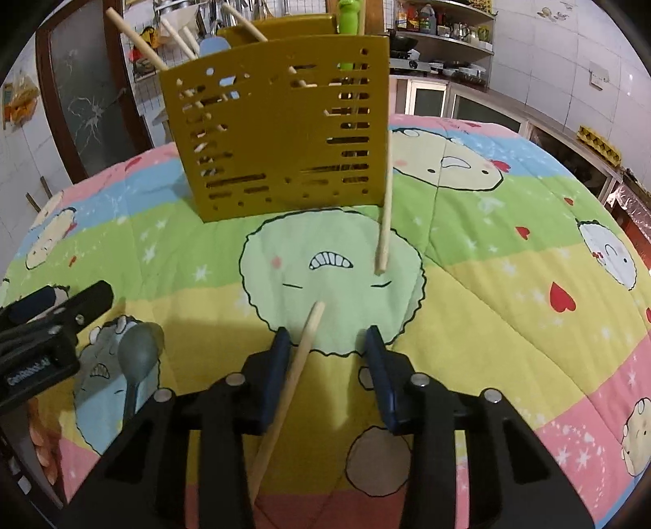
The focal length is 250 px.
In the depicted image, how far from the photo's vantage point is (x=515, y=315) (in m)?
0.118

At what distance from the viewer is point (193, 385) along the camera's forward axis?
0.105 m

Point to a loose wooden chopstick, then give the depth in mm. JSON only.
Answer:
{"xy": [300, 354], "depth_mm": 116}

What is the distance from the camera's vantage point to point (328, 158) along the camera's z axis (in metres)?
0.164

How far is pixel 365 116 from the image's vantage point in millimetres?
143

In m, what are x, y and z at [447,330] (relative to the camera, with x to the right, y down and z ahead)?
(0.065, 0.034, 0.120)

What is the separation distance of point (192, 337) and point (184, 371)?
0.067 ft

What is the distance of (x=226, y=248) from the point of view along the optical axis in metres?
0.165

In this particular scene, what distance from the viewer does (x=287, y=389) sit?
0.343 feet

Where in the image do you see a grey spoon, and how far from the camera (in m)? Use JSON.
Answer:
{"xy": [139, 354], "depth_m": 0.109}

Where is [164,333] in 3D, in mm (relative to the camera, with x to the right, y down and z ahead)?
(-96, 40, 123)

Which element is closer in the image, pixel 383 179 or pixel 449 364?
pixel 449 364

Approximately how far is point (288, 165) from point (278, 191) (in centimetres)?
2.2

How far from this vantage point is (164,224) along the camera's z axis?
0.191m

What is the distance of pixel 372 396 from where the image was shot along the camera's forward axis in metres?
0.104

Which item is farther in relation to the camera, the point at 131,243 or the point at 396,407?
the point at 131,243

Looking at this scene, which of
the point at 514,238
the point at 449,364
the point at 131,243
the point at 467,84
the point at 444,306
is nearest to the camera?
the point at 449,364

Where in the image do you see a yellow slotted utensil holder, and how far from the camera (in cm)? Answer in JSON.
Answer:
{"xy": [277, 134], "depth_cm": 14.8}

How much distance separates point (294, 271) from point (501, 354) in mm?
130

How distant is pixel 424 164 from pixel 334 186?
11.4cm
